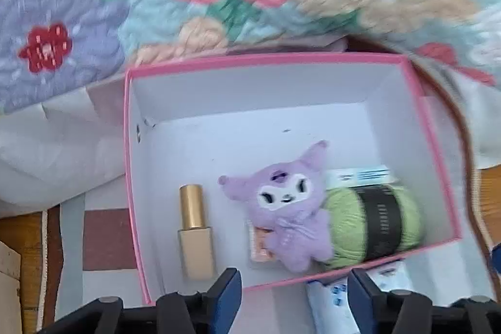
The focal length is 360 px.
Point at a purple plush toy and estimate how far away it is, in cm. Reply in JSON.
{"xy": [283, 198], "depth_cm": 32.8}
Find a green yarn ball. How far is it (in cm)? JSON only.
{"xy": [342, 202], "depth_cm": 34.6}
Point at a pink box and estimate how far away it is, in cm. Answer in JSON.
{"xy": [203, 119], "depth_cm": 40.9}
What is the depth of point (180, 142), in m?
0.40
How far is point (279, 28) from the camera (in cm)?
33.7
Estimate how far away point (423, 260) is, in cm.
42.3
